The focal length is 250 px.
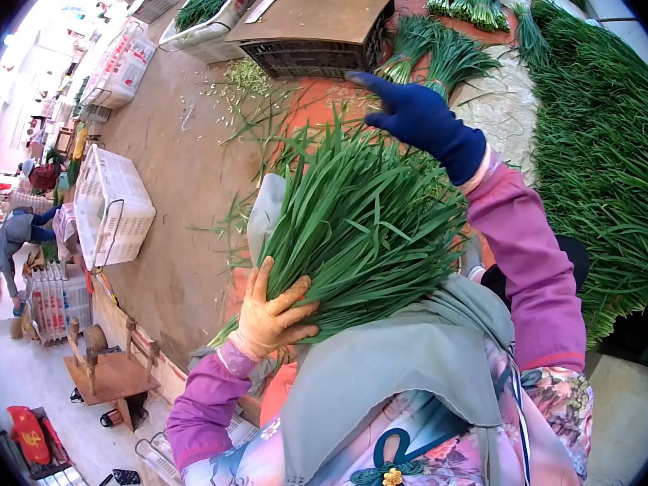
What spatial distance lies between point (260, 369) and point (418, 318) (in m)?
0.840

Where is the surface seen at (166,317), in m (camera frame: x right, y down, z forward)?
(-0.902, 0.423, 1.172)

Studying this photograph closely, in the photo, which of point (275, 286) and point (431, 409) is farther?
point (275, 286)

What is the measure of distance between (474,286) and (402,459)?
0.353m

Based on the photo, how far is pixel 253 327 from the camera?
0.335 meters

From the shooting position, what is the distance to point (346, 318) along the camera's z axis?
369 millimetres

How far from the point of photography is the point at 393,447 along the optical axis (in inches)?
6.14

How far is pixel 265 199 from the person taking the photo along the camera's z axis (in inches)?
17.51

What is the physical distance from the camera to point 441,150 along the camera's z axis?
0.716ft

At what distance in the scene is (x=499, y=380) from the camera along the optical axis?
16.9 centimetres

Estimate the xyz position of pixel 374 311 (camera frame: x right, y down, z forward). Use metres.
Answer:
(0.076, 0.104, 0.365)

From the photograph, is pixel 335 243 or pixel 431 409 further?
pixel 335 243

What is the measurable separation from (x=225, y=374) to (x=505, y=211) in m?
0.413

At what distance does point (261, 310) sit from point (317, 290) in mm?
84

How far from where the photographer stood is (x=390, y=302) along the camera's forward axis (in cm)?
36.4

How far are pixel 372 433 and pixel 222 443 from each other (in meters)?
0.205

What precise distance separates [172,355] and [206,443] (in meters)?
1.275

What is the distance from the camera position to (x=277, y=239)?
36.1cm

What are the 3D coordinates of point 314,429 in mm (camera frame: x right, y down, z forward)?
(-10, 178, 188)

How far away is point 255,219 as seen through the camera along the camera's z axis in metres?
0.416
